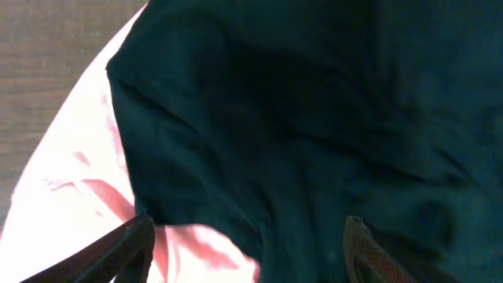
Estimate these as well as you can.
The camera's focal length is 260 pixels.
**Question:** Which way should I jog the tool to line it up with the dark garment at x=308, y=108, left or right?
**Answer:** Right

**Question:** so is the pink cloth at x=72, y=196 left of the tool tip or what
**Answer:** Yes

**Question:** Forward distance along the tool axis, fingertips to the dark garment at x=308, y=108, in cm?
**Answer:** 9 cm

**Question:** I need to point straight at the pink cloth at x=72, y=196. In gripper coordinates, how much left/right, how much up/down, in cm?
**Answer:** 11 cm left, 3 cm down

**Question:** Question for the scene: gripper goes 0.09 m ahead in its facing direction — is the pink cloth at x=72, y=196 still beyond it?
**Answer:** No

